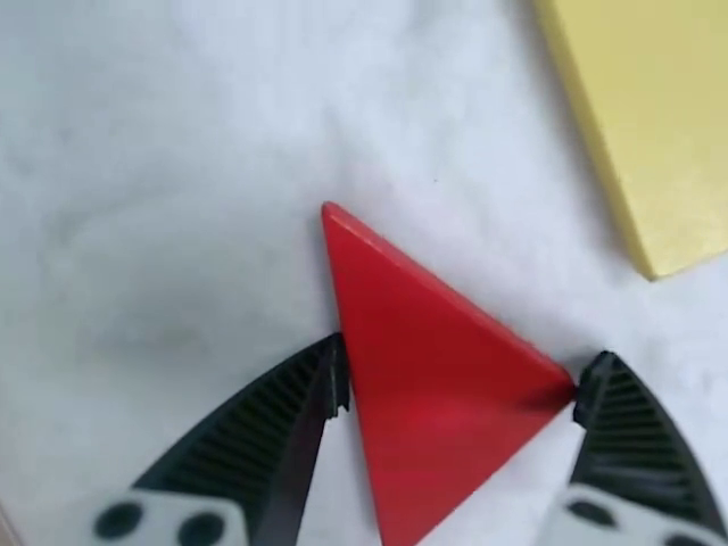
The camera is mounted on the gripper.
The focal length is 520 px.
Tell me how far into the scene the red triangle at pixel [438, 393] sits, measured from the camera.
11.4 centimeters.
Where along the depth axis is pixel [456, 487], counting from the camera?
12.4 centimeters.
Pixel [659, 67] or pixel [403, 438], farther from camera?
Pixel [403, 438].
Please tell me the depth of pixel [702, 451] as seen from the camera.
12.2 centimeters.
